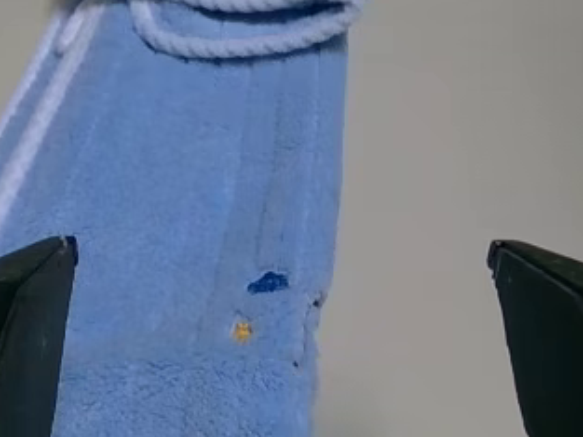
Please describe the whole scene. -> A blue, fluffy cloth that looks like a towel lies on a plain, light surface, with pale rope across its top end. The cloth has white stripes on the left and small dark blue and yellow marks near its lower right edge. Two dark gripper fingers show at the left and right sides of the view.
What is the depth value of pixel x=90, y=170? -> Roughly 22.0 centimeters.
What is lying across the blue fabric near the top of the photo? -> A thick, pale rope
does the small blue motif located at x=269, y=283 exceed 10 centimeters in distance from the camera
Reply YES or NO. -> YES.
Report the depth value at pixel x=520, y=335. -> About 11.1 centimeters.
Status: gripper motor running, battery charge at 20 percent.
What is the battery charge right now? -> 20 percent
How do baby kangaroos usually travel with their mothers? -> They ride in their mother's pouch.
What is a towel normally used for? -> Drying things
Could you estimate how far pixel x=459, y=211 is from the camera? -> Pixel x=459, y=211 sits about 23.5 centimeters away.
